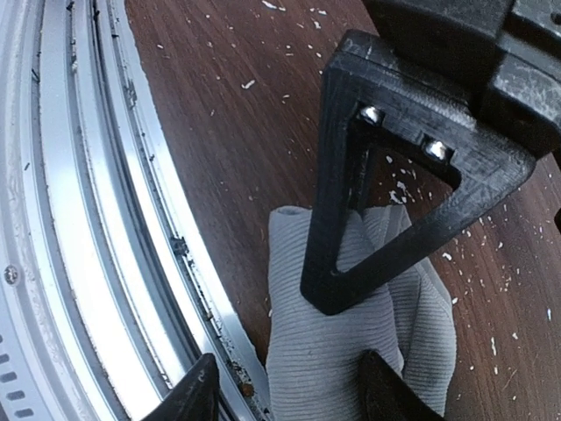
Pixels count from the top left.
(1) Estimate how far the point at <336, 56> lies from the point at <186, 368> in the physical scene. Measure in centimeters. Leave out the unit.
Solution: 14
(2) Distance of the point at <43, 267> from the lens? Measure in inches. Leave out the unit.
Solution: 5
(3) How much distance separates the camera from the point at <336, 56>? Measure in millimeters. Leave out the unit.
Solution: 79
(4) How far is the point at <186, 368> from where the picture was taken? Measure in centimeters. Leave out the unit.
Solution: 12
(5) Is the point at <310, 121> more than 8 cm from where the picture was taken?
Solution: Yes
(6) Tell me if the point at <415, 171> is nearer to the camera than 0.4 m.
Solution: Yes
